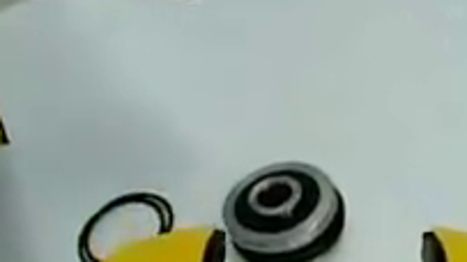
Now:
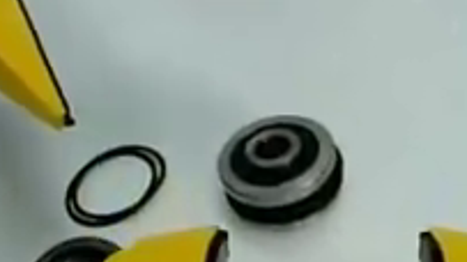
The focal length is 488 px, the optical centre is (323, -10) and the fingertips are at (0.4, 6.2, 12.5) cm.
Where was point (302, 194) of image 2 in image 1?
[306, 239]
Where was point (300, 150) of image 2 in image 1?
[301, 197]
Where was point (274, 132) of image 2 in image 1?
[276, 179]
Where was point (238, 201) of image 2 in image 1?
[244, 247]
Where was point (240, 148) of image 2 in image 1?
[243, 196]
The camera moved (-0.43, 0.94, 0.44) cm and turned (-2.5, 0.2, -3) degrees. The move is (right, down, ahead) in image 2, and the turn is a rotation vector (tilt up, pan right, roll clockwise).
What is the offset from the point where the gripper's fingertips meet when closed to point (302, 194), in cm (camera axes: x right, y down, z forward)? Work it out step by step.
Same point in image 1: (306, 239)
Lens distortion: too large to triangulate
Depth by eye ≈ 14.7 cm
Right of the camera ≈ -0.7 cm
Down from the camera ≈ 6.5 cm
Offset = (right, down, depth) − fingertips = (-0.7, 6.5, 14.7) − (0.4, 6.2, 12.5) = (-1.1, 0.3, 2.2) cm
Between the fingers? no
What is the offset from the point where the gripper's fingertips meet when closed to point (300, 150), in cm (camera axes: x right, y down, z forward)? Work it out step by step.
Same point in image 1: (301, 197)
Lens distortion: too large to triangulate
Depth by eye ≈ 15.9 cm
Right of the camera ≈ -0.8 cm
Down from the camera ≈ 5.4 cm
Offset = (right, down, depth) − fingertips = (-0.8, 5.4, 15.9) − (0.4, 6.2, 12.5) = (-1.2, -0.8, 3.4) cm
Between the fingers? no
